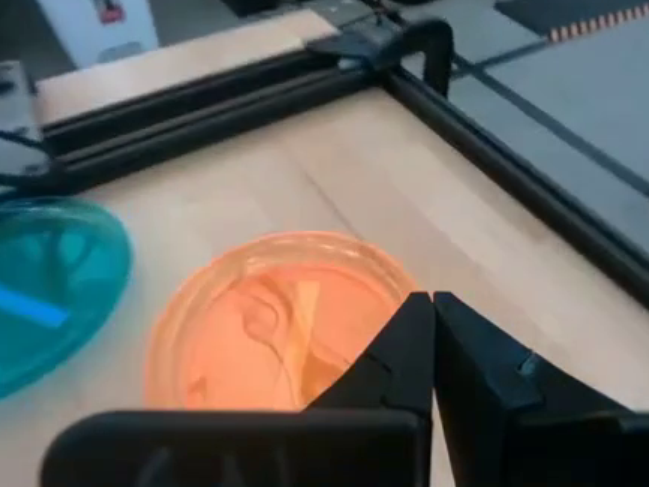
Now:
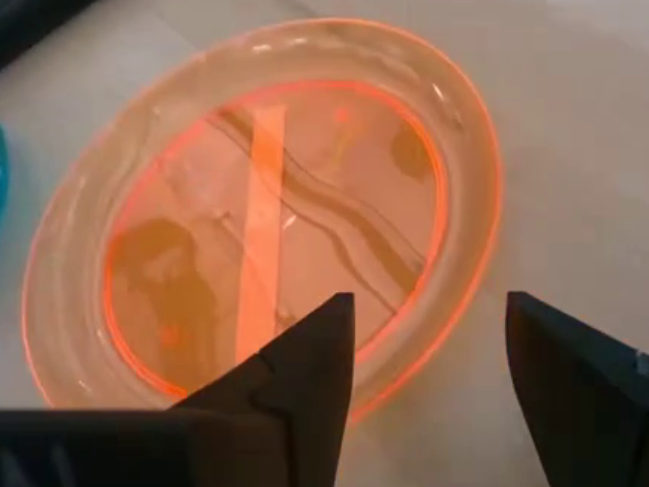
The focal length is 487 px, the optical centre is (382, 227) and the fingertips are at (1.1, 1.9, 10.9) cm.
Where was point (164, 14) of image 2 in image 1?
[246, 178]
